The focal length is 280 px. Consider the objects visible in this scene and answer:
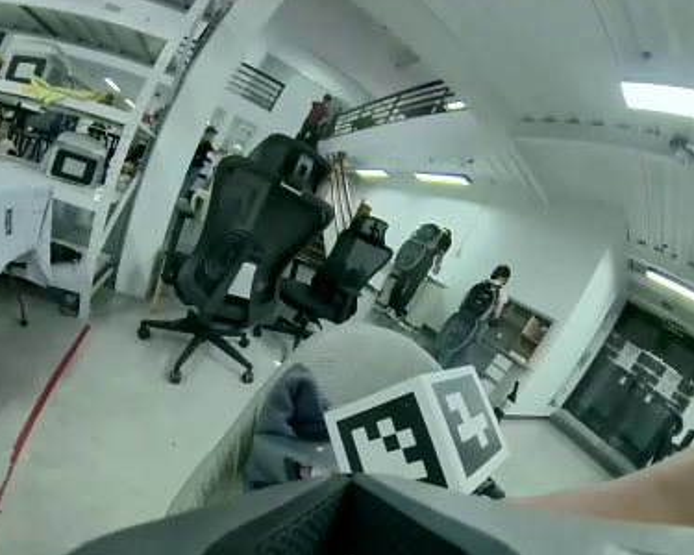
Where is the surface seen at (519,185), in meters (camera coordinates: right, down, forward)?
(2.324, -1.334, 3.538)

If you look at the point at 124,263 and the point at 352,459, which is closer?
the point at 352,459

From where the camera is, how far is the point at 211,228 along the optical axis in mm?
1058

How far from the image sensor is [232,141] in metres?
6.050

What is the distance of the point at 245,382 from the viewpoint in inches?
52.02

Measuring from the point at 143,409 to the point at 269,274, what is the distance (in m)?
0.790

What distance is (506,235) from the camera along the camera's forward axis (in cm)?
344.7

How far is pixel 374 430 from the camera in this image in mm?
132

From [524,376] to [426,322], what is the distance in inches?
61.41

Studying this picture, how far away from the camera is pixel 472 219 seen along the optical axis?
398.5 cm

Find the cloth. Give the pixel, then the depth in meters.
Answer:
[287,415], 0.235 meters

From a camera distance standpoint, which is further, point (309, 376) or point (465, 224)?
point (465, 224)

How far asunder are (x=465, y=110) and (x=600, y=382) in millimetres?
4555

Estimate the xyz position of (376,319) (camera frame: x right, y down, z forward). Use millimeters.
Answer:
(343, 475, 3194)

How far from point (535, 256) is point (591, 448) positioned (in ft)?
10.477

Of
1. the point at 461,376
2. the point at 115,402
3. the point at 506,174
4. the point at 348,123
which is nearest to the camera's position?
the point at 461,376

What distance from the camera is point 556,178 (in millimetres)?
2782

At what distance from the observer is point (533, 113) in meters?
2.230
